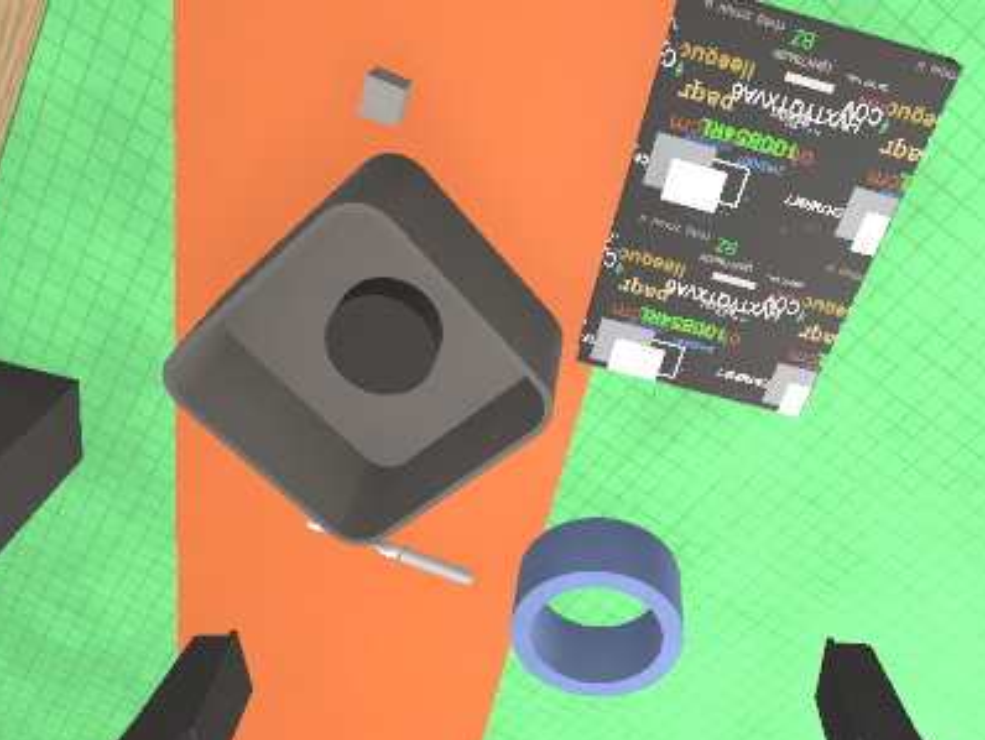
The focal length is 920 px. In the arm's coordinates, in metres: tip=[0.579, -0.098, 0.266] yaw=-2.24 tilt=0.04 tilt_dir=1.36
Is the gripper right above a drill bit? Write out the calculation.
Drill bit: pixel (417, 560)
Where the gripper would land: (596, 144)
Offset right in the picture ~ -0.105 m
Offset up in the picture ~ -0.243 m
Picture right, in the arm's axes = (cos(yaw), sin(yaw)) = (cos(-2.24), sin(-2.24)) = (-0.620, -0.784)
Picture up, in the arm's axes = (-sin(yaw), cos(yaw)) = (0.784, -0.620)
Move = offset right * picture right + offset up * picture up = -0.105 * (-0.620, -0.784) + (-0.243) * (0.784, -0.620) = (-0.125, 0.233) m
Goal = tip + move = (0.579, -0.098) + (-0.125, 0.233) = (0.454, 0.135) m
Distance to move = sqrt((-0.125)**2 + 0.233**2) = 0.264 m
Lined up (within 0.02 m)? 0.264 >= 0.02, so no
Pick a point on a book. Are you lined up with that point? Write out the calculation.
Book: pixel (758, 199)
Where the gripper would land: (596, 144)
Offset right in the picture ~ 0.073 m
Offset up in the picture ~ -0.018 m
Picture right, in the arm's axes = (cos(yaw), sin(yaw)) = (cos(-2.24), sin(-2.24)) = (-0.620, -0.784)
Picture up, in the arm's axes = (-sin(yaw), cos(yaw)) = (0.784, -0.620)
Move = offset right * picture right + offset up * picture up = 0.073 * (-0.620, -0.784) + (-0.018) * (0.784, -0.620) = (-0.059, -0.046) m
Goal = tip + move = (0.579, -0.098) + (-0.059, -0.046) = (0.520, -0.144) m
Distance to move = sqrt((-0.059)**2 + (-0.046)**2) = 0.075 m
Lined up (within 0.02 m)? 0.075 >= 0.02, so no
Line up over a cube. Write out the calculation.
Cube: pixel (384, 97)
Where the gripper would land: (596, 144)
Offset right in the picture ~ -0.090 m
Offset up in the picture ~ 0.024 m
Picture right, in the arm's axes = (cos(yaw), sin(yaw)) = (cos(-2.24), sin(-2.24)) = (-0.620, -0.784)
Picture up, in the arm's axes = (-sin(yaw), cos(yaw)) = (0.784, -0.620)
Move = offset right * picture right + offset up * picture up = -0.090 * (-0.620, -0.784) + 0.024 * (0.784, -0.620) = (0.075, 0.056) m
Goal = tip + move = (0.579, -0.098) + (0.075, 0.056) = (0.654, -0.042) m
Distance to move = sqrt(0.075**2 + 0.056**2) = 0.094 m
Lined up already (within 0.02 m)? 0.094 >= 0.02, so no
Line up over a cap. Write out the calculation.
Cap: pixel (384, 335)
Where the gripper would land: (596, 144)
Offset right in the picture ~ -0.102 m
Offset up in the picture ~ -0.085 m
Picture right, in the arm's axes = (cos(yaw), sin(yaw)) = (cos(-2.24), sin(-2.24)) = (-0.620, -0.784)
Picture up, in the arm's axes = (-sin(yaw), cos(yaw)) = (0.784, -0.620)
Move = offset right * picture right + offset up * picture up = -0.102 * (-0.620, -0.784) + (-0.085) * (0.784, -0.620) = (-0.003, 0.133) m
Goal = tip + move = (0.579, -0.098) + (-0.003, 0.133) = (0.576, 0.035) m
Distance to move = sqrt((-0.003)**2 + 0.133**2) = 0.133 m
Lined up already (within 0.02 m)? 0.133 >= 0.02, so no
